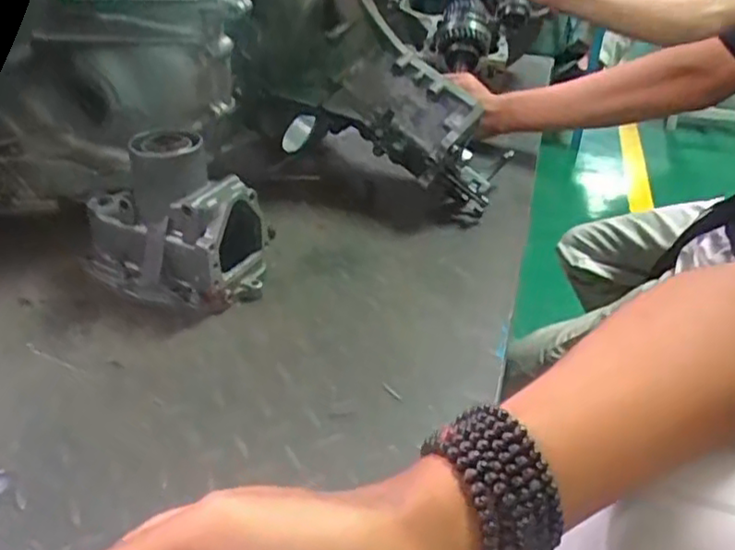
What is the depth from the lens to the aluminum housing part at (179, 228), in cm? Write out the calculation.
Edge pixels: (90, 232), (274, 232)
Physical size across the view ≈ 16.8 cm
Size in pixels = 274 - 90 = 184 px
Focal length ≈ 660 px
Distance from the camera = focal length * physical size / size in pixels = 660 * 16.8 / 184 = 60.3 cm
